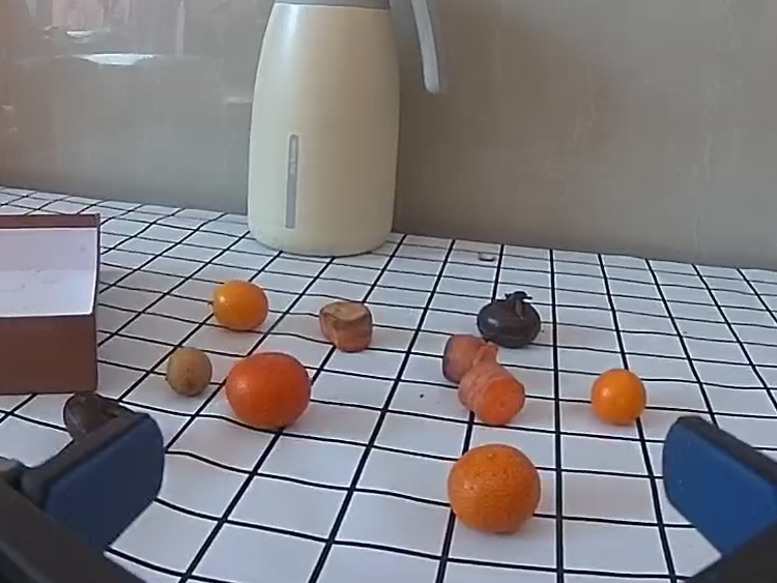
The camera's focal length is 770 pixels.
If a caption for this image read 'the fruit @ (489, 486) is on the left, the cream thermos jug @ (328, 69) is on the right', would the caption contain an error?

yes

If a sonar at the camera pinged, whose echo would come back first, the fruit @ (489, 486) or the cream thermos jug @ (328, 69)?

the fruit

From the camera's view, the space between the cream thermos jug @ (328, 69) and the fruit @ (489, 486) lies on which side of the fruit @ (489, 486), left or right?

left

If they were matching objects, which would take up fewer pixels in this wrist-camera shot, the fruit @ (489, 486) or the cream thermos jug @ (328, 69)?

the cream thermos jug

